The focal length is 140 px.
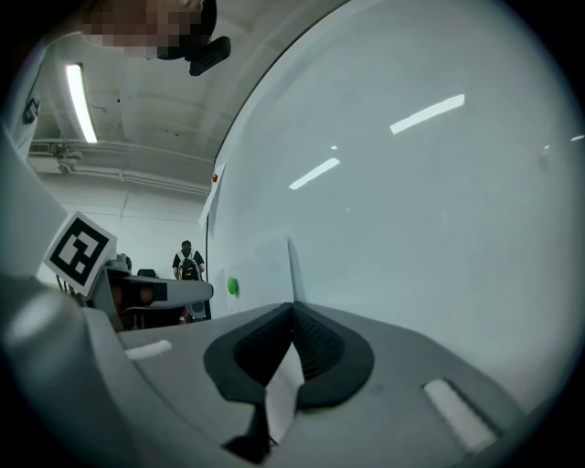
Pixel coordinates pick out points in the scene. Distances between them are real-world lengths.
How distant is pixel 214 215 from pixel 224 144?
0.254 metres

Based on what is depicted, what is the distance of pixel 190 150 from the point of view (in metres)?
2.444

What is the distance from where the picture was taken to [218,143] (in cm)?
249.2

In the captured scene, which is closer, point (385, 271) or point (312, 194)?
point (385, 271)

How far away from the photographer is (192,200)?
2849 millimetres

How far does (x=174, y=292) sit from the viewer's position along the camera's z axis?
11.1 cm

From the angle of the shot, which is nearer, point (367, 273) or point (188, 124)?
point (367, 273)

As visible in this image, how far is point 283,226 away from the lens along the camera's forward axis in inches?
4.86

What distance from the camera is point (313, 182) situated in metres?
0.099

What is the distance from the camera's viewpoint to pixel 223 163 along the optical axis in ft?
1.186

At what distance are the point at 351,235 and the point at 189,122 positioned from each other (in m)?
3.355

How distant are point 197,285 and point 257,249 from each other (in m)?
0.085

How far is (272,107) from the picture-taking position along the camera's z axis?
0.161 metres

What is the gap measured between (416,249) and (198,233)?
3.544m

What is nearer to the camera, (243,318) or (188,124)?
(243,318)

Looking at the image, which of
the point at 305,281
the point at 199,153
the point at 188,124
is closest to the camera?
the point at 305,281

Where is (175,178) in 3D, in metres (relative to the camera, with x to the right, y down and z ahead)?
(-2.493, -1.139, 2.279)

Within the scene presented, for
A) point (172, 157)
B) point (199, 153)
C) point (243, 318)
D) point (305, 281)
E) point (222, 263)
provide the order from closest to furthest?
point (243, 318) < point (305, 281) < point (222, 263) < point (172, 157) < point (199, 153)

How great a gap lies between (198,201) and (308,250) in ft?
12.293

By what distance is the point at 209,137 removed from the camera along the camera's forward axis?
2296mm

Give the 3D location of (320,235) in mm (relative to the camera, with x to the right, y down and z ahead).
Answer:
(18, 2, 93)

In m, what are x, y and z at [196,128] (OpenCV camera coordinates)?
(-1.900, -2.040, 1.983)

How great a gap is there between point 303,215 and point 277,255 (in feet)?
0.156
